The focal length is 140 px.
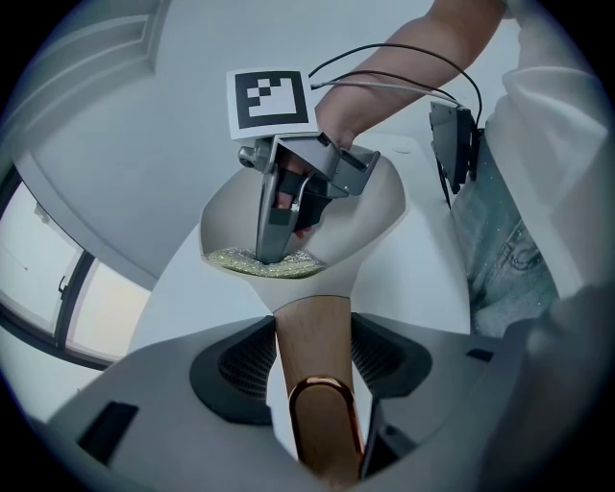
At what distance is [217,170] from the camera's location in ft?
3.25

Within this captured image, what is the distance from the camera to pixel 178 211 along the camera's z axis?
906mm

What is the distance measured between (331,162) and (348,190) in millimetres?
46

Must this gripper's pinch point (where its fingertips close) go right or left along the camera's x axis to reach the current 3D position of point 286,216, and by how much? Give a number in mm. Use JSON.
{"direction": "left", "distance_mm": 29}

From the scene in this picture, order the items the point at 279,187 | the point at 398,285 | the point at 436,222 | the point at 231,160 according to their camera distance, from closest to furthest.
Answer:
the point at 279,187 < the point at 398,285 < the point at 436,222 < the point at 231,160

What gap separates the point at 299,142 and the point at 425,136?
75.9 centimetres

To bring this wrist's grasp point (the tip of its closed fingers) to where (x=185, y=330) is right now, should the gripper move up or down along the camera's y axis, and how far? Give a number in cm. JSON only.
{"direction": "down", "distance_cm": 10.5}

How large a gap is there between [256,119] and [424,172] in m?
0.44

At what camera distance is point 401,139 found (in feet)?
1.55

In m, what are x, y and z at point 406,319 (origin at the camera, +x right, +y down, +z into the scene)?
(0.124, 0.095, 0.151)

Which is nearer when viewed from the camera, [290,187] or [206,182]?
[290,187]

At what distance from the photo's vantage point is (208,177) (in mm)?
1078

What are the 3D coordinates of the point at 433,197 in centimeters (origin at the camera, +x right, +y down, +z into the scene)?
(28.0, -10.5, 25.9)

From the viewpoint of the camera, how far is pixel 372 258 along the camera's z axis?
209 mm

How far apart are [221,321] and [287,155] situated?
0.25 meters

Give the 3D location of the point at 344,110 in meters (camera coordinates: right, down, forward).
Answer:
(0.038, -0.143, 0.121)

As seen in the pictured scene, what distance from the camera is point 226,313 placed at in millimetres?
206

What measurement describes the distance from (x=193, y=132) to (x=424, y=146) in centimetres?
142.5

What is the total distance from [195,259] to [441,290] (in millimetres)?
472

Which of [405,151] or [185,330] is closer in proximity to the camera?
[185,330]

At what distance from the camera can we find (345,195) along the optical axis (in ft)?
0.52

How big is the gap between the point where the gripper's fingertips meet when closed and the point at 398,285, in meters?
0.13

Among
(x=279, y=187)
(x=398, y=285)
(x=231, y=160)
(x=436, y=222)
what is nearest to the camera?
(x=279, y=187)

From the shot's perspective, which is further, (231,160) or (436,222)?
(231,160)

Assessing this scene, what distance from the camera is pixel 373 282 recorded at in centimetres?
18.9

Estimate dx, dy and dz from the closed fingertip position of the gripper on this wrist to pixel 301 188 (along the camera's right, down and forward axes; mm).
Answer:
(-15, -107, 26)

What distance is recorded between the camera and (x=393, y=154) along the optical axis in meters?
0.40
